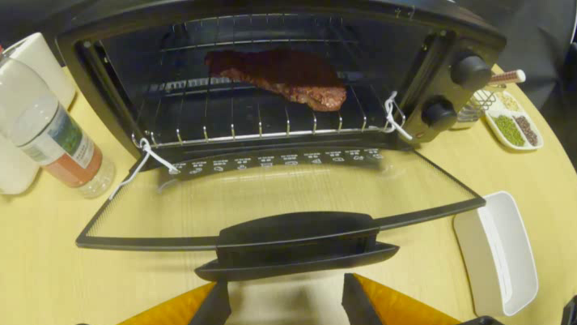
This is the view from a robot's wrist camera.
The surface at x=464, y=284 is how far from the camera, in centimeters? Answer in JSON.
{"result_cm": 20.2}
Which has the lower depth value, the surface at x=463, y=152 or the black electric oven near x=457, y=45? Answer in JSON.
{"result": "black electric oven near x=457, y=45"}
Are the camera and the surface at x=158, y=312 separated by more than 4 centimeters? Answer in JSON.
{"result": true}
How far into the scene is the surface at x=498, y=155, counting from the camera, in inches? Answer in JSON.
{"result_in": 11.8}
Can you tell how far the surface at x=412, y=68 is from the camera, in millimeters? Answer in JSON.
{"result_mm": 186}
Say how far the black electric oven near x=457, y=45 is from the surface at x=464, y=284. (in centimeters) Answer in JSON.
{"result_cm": 26.2}
